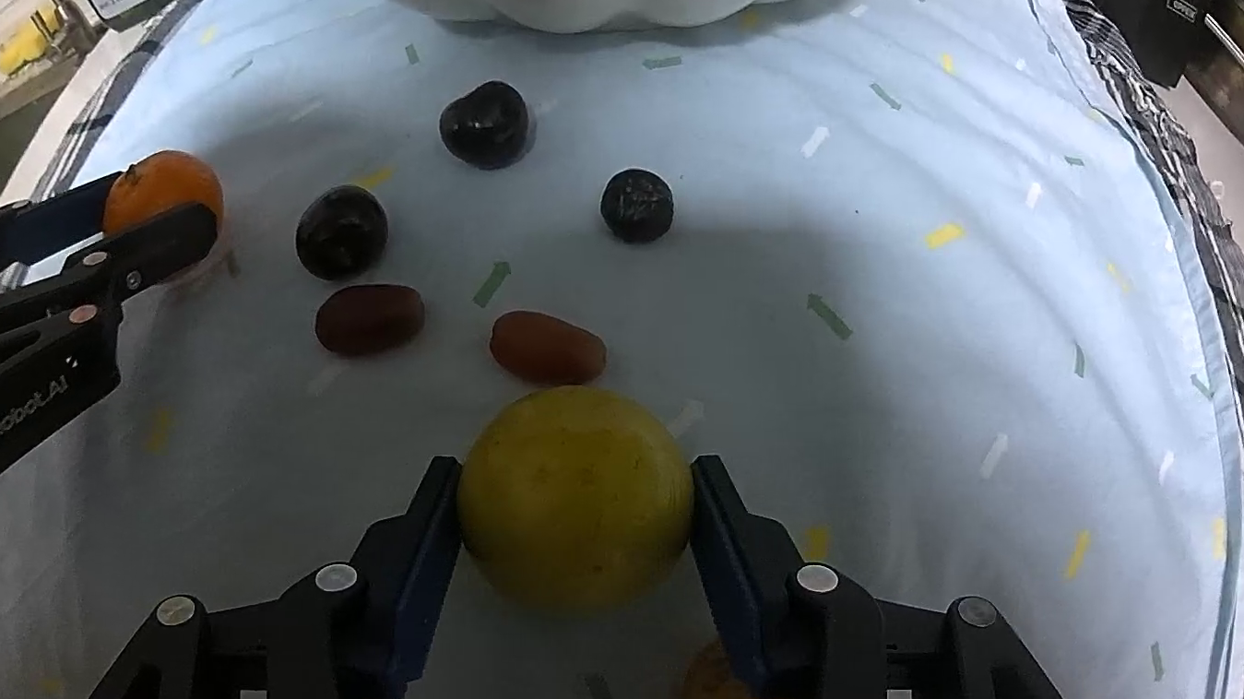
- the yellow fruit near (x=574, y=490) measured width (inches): 1.7
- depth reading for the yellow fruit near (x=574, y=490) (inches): 3.7
